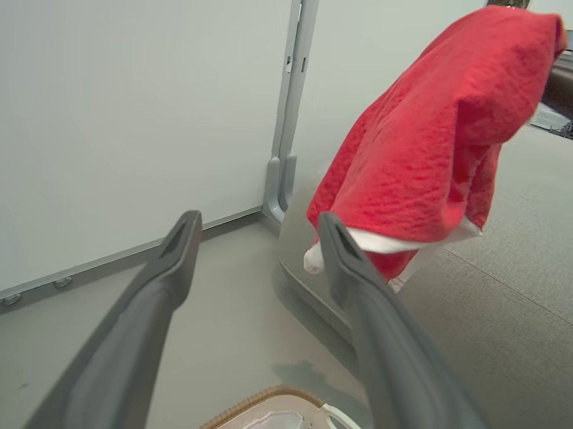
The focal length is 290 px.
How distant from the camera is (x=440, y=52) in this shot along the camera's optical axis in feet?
0.637

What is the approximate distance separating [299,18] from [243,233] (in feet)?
1.976

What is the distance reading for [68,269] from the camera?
572 millimetres

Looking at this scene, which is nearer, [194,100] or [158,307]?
[158,307]

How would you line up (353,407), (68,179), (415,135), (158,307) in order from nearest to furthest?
(158,307), (415,135), (68,179), (353,407)

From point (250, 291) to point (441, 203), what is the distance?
62.7 centimetres

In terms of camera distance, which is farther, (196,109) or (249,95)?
(249,95)

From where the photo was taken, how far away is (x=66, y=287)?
0.621 m

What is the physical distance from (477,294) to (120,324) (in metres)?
0.450

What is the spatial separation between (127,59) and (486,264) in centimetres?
63.7

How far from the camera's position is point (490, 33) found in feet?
0.515

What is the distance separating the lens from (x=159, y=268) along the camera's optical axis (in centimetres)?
7.6

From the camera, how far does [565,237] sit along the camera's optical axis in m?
0.441

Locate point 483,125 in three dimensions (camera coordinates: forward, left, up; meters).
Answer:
(0.154, -0.099, 0.045)

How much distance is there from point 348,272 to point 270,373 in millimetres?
565

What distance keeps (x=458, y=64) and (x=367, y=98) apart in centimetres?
91.4

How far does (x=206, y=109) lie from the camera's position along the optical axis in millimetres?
617

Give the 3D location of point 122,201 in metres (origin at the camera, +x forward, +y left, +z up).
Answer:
(0.585, 0.352, 0.028)

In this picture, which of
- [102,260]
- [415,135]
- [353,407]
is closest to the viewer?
[415,135]

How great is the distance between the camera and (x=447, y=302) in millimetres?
418

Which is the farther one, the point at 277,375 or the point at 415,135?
the point at 277,375

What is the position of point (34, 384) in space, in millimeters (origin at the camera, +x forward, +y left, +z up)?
(452, 443, -303)

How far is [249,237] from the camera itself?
0.895 meters
